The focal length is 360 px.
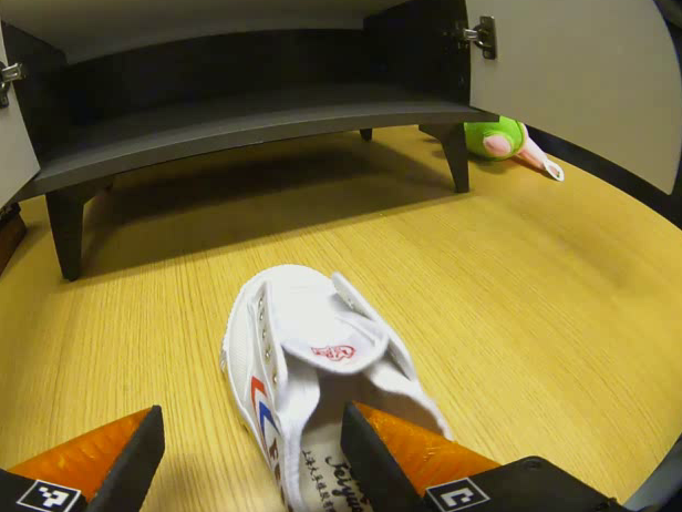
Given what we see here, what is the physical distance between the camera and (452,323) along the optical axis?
23.9 centimetres

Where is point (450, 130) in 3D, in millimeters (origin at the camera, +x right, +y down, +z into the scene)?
(129, -157, 363)

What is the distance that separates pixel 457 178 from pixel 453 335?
0.805 ft

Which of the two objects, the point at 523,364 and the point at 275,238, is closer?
the point at 523,364

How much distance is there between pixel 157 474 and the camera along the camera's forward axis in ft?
0.45

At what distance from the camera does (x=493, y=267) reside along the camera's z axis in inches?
11.46

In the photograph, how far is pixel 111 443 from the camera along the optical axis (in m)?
0.09

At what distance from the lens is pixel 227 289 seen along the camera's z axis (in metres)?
0.27

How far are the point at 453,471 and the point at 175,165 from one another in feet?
1.93

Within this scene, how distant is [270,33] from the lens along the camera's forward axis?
42.2 cm

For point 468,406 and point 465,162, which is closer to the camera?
point 468,406

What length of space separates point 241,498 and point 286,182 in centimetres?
39.4

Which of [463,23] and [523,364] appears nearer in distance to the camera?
[523,364]

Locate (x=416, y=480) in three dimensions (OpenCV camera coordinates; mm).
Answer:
(28, 76, 86)

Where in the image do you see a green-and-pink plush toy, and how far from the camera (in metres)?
[502,142], 0.449 metres

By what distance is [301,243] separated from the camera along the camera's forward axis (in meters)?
0.33

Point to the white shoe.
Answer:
(319, 413)

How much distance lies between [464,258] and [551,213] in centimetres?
18.2

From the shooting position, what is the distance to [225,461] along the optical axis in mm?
151
